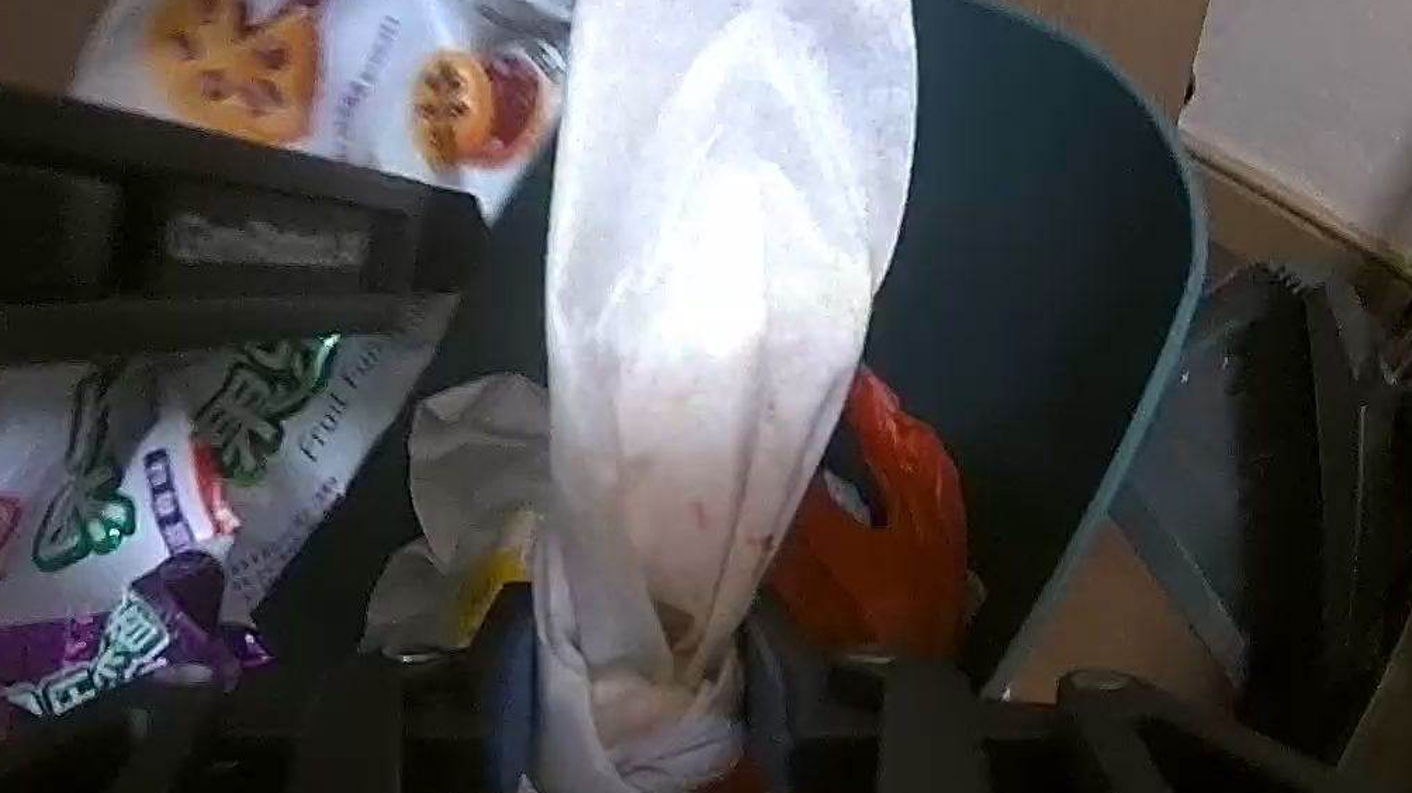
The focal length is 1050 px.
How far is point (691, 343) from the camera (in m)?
0.121
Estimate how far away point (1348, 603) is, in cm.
46.4
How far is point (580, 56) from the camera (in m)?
0.124
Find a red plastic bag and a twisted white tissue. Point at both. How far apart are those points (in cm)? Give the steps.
Red plastic bag: pixel (886, 519), depth ≈ 27.7 cm
Twisted white tissue: pixel (732, 196), depth ≈ 12.3 cm
Difference in the image plane ≈ 8.4 cm
Depth difference = 27.7 − 12.3 = 15.4 cm
Total distance = √(difference in the image plane² + depth difference²) = √(8.4² + 15.4²) = 17.5 cm
